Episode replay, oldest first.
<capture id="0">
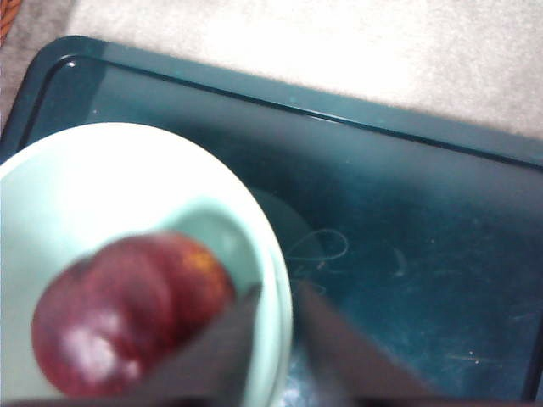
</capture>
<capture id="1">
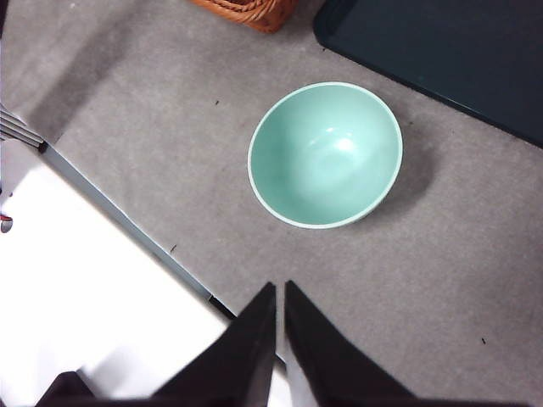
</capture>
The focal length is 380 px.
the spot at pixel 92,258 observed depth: 40.3 cm
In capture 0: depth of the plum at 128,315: 10.6 cm
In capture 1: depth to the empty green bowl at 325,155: 34.0 cm
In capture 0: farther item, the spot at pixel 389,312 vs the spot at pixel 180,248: the spot at pixel 389,312
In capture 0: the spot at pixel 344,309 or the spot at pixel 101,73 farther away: the spot at pixel 101,73
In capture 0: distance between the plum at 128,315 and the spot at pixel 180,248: 2.6 cm
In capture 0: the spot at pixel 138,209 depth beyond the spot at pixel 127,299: 4.4 cm
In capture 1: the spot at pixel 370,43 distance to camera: 36.4 cm
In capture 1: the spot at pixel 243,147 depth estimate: 38.0 cm
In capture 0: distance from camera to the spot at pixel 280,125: 16.9 cm
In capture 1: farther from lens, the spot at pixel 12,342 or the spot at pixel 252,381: the spot at pixel 12,342
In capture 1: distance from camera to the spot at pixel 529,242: 28.1 cm
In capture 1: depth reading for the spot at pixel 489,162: 30.5 cm
